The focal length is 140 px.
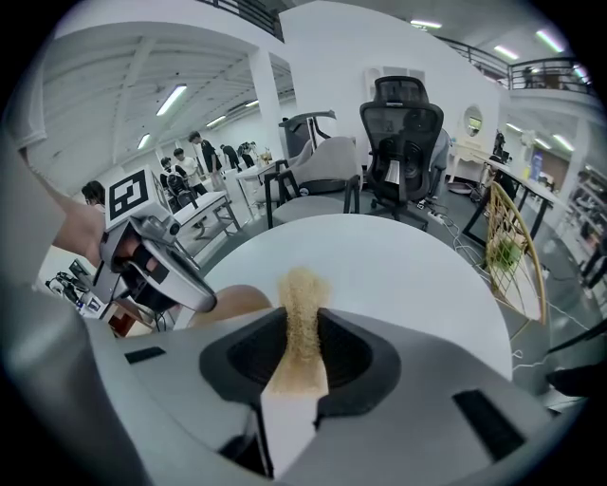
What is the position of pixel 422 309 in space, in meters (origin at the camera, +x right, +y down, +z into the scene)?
(0.153, 0.090, 0.143)

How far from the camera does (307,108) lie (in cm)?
223.7

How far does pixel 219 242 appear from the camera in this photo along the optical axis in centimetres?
164.7

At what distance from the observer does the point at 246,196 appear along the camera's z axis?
7.300ft

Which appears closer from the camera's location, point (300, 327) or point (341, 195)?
point (300, 327)

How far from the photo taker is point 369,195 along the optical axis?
1.778 metres

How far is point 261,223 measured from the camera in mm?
1783

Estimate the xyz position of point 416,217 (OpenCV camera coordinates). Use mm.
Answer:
(1075, -214, 1156)

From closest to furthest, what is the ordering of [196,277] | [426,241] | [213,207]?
[196,277] → [426,241] → [213,207]

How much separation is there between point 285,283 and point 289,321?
0.031m

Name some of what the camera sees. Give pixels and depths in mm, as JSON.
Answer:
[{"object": "black office chair", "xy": [403, 138], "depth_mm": 687}]

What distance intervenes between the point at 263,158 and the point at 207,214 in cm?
134.9

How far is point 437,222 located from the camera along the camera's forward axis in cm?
117.6

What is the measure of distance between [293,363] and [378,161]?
1254 mm

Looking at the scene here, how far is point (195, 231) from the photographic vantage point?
1.680m

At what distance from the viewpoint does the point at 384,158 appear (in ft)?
2.909

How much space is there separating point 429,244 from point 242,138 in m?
5.862

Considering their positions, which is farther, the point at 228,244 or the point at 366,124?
the point at 228,244
